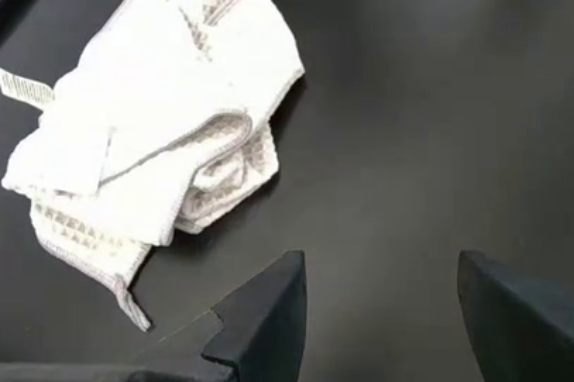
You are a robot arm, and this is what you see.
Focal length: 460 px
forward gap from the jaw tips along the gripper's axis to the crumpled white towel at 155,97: 0.178 metres
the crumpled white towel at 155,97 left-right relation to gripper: left
